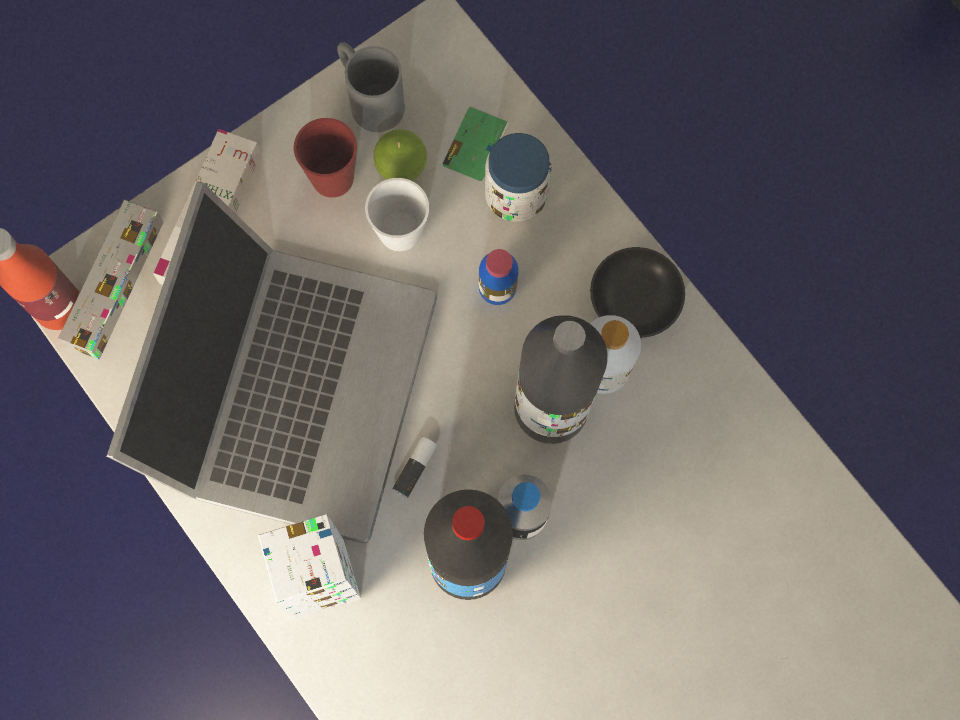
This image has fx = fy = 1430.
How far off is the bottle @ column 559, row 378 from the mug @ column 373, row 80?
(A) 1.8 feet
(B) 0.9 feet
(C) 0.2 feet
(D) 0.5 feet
(A) 1.8 feet
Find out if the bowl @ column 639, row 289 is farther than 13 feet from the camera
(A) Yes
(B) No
(B) No
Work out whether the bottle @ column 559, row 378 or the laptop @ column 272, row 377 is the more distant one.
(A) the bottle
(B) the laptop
(B) the laptop
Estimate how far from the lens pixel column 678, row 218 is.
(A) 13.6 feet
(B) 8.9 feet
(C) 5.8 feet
(B) 8.9 feet
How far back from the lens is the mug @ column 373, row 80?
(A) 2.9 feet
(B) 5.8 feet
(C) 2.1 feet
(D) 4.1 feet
(B) 5.8 feet
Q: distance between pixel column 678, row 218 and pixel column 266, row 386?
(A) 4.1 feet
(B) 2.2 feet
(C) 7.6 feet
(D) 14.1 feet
(A) 4.1 feet
